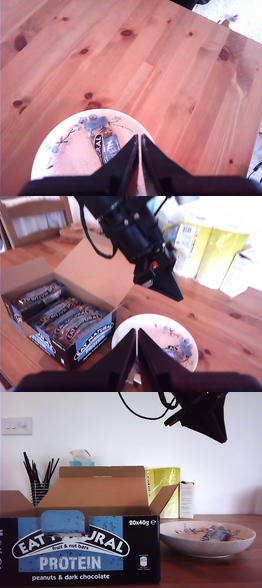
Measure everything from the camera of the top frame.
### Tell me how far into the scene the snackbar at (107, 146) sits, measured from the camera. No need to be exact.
It's 30 centimetres away.

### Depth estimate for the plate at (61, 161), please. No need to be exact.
About 30 centimetres from the camera.

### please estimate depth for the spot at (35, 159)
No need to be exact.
The camera is 28 centimetres from the spot at (35, 159).

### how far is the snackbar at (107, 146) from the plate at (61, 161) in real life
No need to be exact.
approx 8 centimetres

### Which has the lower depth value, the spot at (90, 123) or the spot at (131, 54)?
Closer: the spot at (90, 123)

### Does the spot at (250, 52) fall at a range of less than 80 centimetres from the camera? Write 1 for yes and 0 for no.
1

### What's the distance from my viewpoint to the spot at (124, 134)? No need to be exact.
Somewhere near 33 centimetres.

